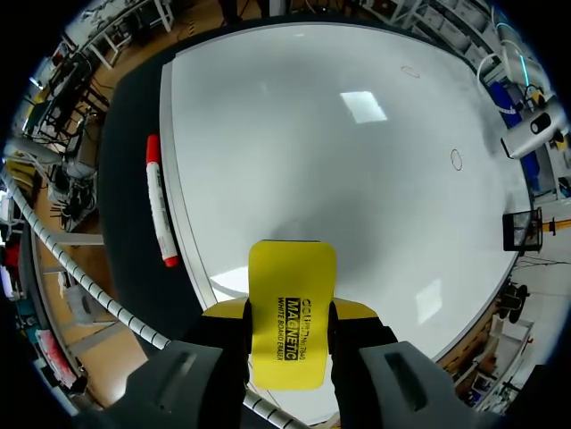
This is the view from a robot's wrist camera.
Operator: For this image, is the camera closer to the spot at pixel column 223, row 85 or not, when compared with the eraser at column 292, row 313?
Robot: Nope
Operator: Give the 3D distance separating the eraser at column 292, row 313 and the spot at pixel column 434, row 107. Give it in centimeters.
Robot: 32.7
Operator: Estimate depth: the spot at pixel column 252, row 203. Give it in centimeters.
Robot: 15.8
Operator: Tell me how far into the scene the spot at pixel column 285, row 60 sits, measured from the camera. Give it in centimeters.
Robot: 17.8
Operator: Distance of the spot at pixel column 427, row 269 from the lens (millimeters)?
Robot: 162
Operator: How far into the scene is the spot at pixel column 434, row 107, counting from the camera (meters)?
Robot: 0.187
